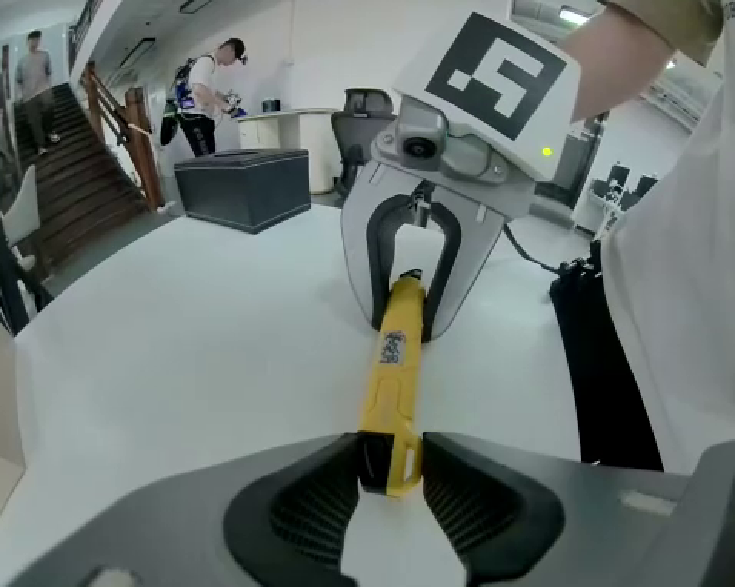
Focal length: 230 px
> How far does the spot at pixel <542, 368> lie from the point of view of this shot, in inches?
Approximately 5.8 inches
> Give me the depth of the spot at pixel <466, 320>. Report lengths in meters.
Approximately 0.190 meters
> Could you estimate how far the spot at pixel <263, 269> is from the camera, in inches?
Approximately 9.3 inches
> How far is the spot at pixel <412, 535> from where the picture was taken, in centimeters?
Approximately 7.3 centimeters
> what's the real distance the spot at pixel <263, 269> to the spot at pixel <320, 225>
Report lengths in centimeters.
Approximately 12.5 centimeters
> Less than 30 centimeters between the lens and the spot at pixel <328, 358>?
Yep
